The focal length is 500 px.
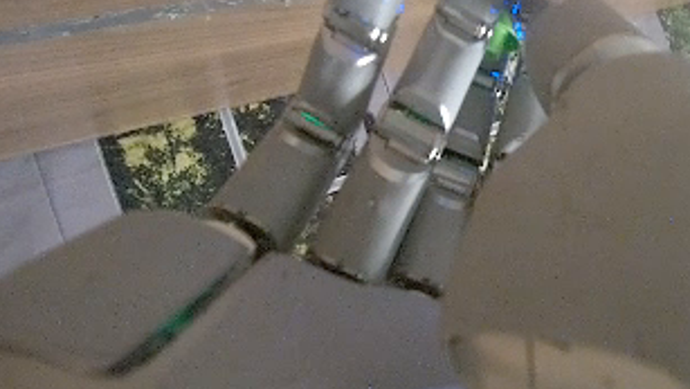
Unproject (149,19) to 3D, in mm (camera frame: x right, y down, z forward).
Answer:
(-104, -93, 325)

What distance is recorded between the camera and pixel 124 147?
0.571m

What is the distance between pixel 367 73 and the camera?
11.3cm

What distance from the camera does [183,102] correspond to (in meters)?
0.506

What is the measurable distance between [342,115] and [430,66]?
0.88 inches

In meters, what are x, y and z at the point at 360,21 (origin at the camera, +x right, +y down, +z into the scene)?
(0.004, -0.034, 0.109)

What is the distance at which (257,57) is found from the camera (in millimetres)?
433

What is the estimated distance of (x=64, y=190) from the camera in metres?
0.566

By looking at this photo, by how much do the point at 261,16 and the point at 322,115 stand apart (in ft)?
0.857

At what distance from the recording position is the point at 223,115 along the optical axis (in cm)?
57.8

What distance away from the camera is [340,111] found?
113mm

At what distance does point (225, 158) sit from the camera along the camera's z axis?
0.577 meters

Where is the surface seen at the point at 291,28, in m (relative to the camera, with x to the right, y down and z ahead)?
(-0.034, -0.112, 0.384)

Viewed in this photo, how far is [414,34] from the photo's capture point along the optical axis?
46.6 centimetres
